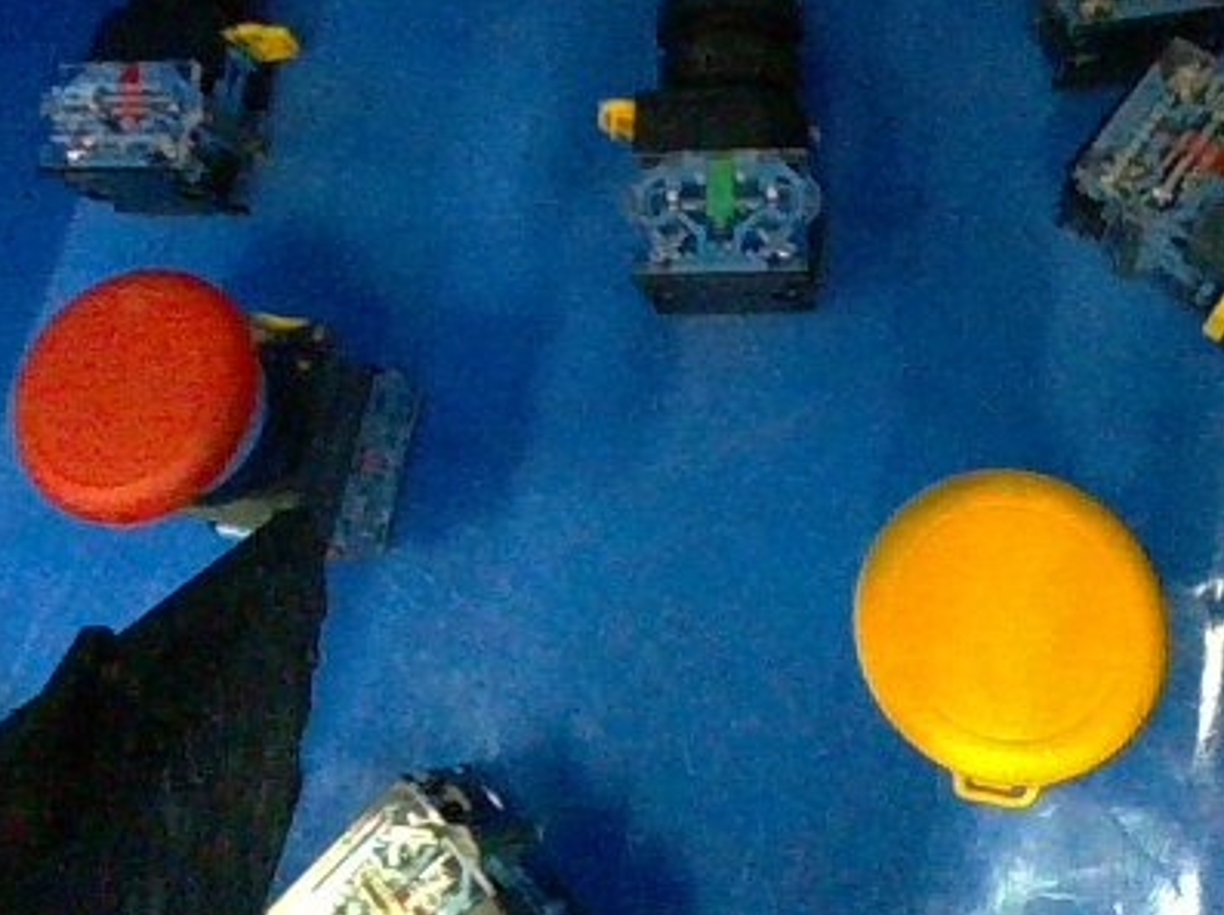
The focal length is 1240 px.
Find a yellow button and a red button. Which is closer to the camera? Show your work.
Yellow button: at (1009, 623), depth ~ 14.2 cm
Red button: at (134, 395), depth ~ 17.3 cm
Depths: 14.2 < 17.3
Closer: yellow button
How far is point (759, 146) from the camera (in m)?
0.210
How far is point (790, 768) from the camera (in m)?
0.206
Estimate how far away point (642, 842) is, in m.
0.205
